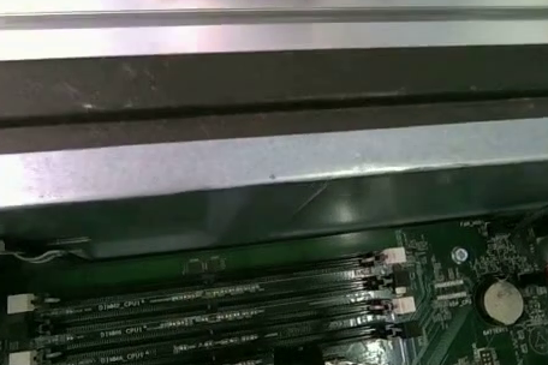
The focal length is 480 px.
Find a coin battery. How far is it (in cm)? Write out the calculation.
Pixel: (504, 300)
Endpoints: (484, 286), (518, 320)
Apparent span = sqrt((518 - 484)^2 + (320 - 286)^2) = 48 px
True span: about 2.1 cm
Depth = focal length * true span / apparent span = 480 * 2.1 / 48 = 21.0 cm
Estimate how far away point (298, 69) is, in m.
0.065
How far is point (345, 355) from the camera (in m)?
0.202
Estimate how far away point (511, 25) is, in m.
0.295
